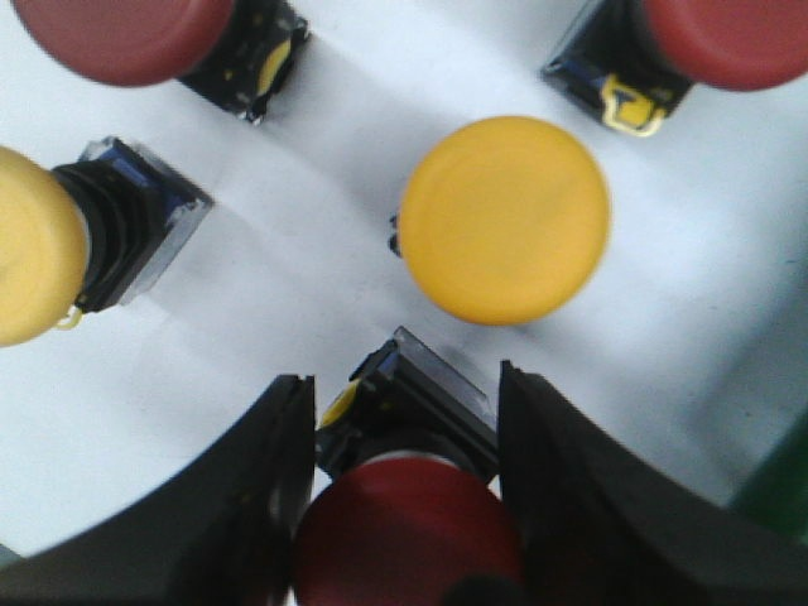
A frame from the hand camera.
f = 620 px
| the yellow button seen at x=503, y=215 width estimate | 38 millimeters. |
